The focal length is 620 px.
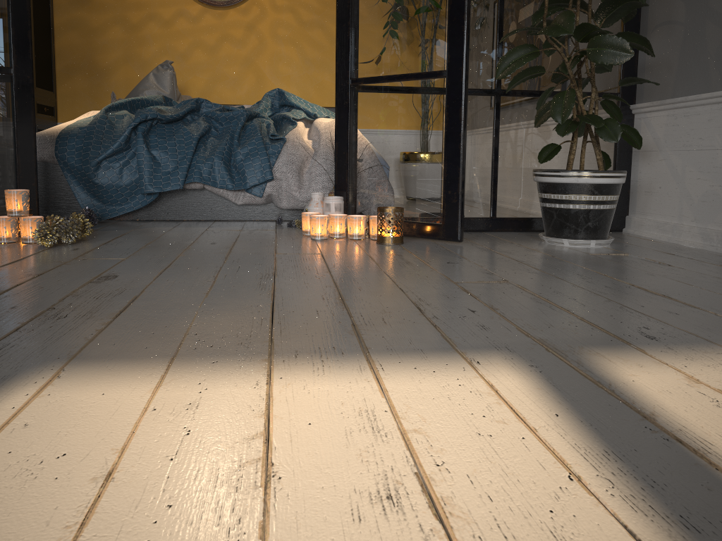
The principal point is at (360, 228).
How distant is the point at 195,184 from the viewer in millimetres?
3073

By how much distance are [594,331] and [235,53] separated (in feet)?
15.1

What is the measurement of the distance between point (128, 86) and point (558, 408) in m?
5.03

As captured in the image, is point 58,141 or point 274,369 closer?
point 274,369

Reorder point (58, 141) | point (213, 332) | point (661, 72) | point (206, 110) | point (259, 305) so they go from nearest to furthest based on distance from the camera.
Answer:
point (213, 332) < point (259, 305) < point (661, 72) < point (58, 141) < point (206, 110)

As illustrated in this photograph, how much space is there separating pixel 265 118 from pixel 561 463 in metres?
2.93

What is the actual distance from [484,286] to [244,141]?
188 cm

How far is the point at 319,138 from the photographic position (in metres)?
3.23

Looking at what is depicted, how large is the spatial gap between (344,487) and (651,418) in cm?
42

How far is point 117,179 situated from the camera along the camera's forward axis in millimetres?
3014

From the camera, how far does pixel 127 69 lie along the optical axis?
5119mm

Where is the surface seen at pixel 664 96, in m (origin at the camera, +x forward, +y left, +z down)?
(2.69, -1.31, -0.57)

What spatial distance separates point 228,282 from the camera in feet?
5.32

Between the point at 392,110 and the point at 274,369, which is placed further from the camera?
the point at 392,110

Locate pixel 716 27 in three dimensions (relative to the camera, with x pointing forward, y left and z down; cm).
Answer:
(237, -135, -76)

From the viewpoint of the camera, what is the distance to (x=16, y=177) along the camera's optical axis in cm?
255

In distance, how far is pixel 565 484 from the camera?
0.62m

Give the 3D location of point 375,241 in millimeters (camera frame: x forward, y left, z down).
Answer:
(2481, -57, 56)

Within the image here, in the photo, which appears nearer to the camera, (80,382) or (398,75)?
(80,382)

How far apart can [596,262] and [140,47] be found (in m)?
4.32

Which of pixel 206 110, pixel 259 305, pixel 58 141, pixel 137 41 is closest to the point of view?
pixel 259 305

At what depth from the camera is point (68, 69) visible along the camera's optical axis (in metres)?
5.06

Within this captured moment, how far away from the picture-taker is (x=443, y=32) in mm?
2407
